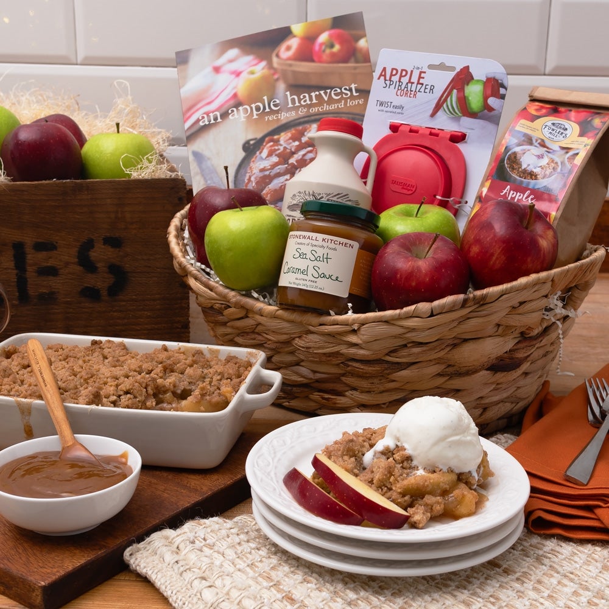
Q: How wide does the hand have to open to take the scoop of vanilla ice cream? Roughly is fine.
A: roughly 7 cm
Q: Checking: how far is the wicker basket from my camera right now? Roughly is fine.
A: Depth: 91 cm.
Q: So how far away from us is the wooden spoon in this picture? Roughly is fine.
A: Close to 86 cm.
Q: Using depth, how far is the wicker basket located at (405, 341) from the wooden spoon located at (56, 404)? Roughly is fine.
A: I'd say 29 cm.
